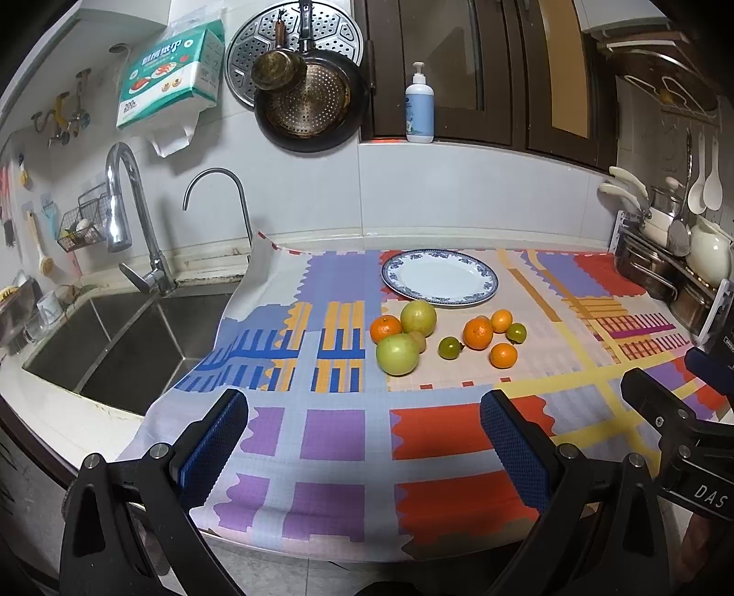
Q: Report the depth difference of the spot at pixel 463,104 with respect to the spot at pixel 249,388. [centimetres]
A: 18.7
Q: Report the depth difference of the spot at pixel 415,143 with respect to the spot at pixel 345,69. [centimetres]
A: 13.0
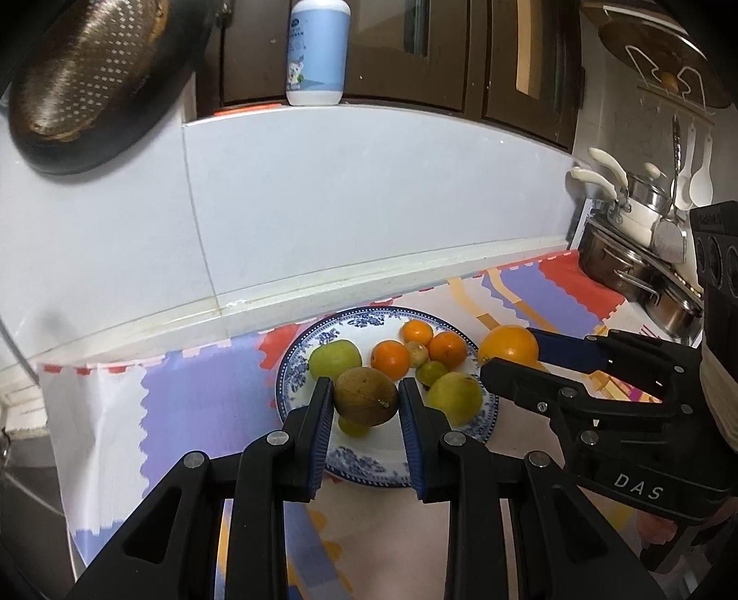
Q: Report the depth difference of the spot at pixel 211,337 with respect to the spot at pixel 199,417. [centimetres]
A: 6.3
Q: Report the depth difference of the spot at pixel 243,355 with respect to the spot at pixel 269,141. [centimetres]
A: 7.6
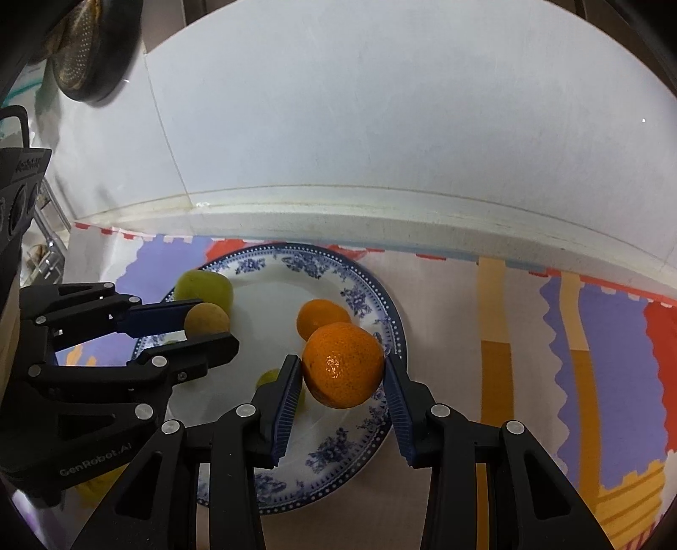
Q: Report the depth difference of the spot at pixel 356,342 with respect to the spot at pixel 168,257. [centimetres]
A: -15.8
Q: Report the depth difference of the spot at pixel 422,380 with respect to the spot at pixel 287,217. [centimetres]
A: -7.4
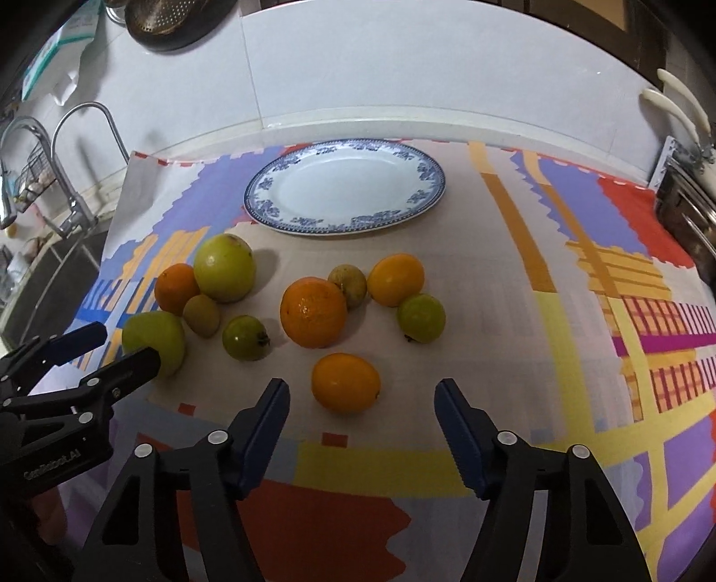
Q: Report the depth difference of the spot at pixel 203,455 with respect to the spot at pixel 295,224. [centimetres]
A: -16.4
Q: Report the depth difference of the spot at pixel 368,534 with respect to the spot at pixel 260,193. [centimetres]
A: -16.7
